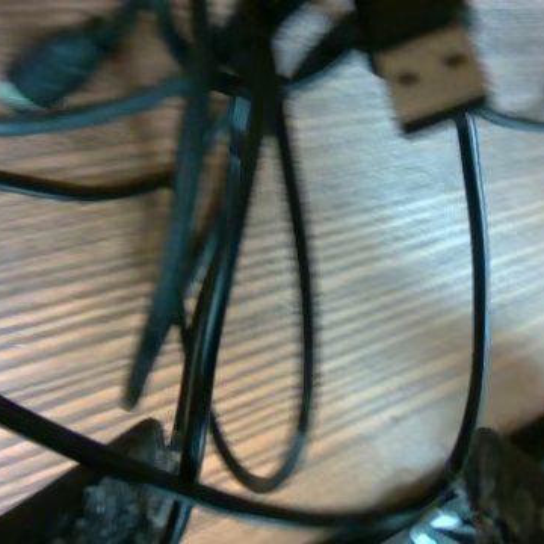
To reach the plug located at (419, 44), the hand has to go right.
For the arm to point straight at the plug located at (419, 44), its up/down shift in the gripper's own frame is 2.8 inches up.
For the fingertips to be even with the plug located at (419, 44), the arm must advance 0.6 inches.
